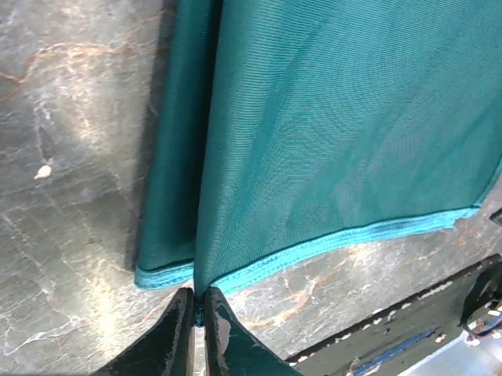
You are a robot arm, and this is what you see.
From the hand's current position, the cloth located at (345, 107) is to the right.
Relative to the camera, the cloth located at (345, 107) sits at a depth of seventeen centimetres.
